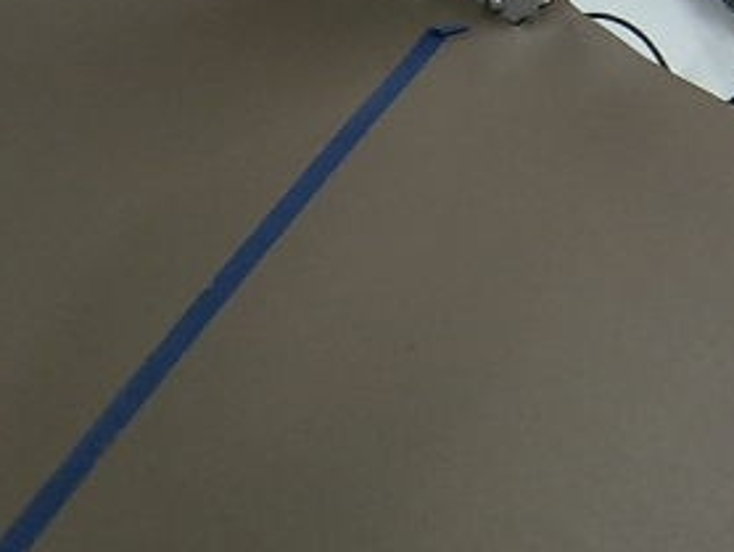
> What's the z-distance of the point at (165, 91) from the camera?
52.5 centimetres.
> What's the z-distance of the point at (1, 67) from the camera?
51.4 centimetres.
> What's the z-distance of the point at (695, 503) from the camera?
46.5 centimetres.
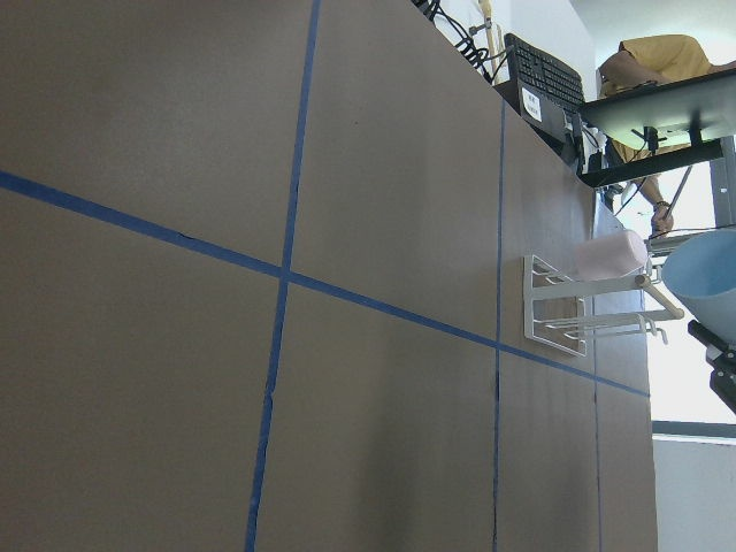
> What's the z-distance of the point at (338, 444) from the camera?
49.3 centimetres.
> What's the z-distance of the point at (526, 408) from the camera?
79.6 centimetres.
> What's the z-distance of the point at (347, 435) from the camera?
50.4 centimetres.
